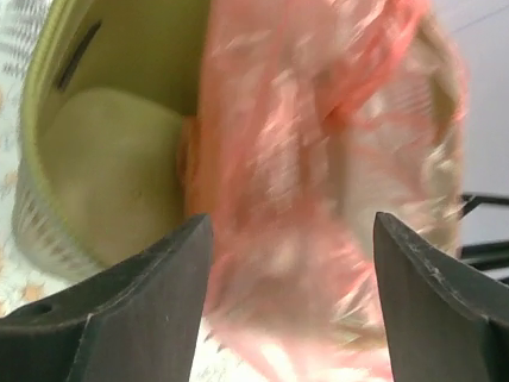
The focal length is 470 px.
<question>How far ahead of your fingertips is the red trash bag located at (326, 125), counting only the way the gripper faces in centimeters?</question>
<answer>15 cm</answer>
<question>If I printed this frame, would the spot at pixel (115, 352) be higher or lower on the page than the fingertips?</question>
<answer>lower</answer>
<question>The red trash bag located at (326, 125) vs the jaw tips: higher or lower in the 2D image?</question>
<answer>higher</answer>
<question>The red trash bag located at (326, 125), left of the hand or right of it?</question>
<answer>right</answer>
